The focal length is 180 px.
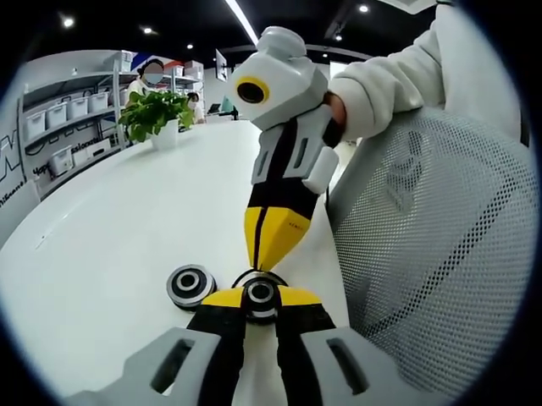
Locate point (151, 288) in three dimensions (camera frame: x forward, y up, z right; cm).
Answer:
(13.8, -8.1, -11.7)

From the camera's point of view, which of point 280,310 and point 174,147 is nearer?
point 280,310

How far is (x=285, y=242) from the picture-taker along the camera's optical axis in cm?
12.1

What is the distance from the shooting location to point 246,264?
172mm

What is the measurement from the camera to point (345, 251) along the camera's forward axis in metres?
0.22

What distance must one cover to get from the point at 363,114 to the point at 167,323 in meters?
0.29

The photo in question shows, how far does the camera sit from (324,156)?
11.1 centimetres

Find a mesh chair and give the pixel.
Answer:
(432, 238)

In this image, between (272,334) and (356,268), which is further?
(356,268)

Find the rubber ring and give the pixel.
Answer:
[258, 274]

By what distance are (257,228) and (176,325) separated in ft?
0.35

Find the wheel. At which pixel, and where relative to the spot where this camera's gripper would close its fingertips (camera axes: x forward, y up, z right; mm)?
(260, 298), offset (6, -9, -10)

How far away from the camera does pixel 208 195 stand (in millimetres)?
296

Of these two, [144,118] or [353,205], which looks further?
[144,118]

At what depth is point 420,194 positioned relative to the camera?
0.14m

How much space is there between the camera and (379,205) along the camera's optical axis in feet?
0.62

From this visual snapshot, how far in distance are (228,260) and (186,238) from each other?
69mm

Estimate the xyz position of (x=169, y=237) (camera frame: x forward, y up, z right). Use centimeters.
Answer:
(20.5, -3.9, -12.7)

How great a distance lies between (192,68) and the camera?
2.83 meters

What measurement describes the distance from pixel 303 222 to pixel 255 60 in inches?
4.87
